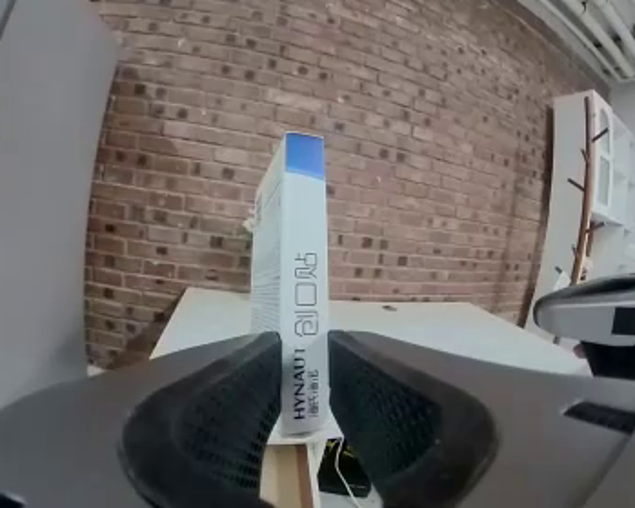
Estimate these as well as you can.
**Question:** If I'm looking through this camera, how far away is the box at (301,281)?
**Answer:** Approximately 11.9cm

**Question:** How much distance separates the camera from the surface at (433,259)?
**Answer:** Approximately 118.5cm

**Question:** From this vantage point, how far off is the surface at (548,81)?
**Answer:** Approximately 126.3cm

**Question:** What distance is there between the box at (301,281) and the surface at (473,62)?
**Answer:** Approximately 154.2cm

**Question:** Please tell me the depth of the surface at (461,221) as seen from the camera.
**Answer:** Approximately 119.4cm

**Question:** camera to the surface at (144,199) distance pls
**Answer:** Approximately 80.0cm

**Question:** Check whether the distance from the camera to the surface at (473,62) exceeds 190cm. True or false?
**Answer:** False

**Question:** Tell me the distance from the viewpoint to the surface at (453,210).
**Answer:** Approximately 116.8cm

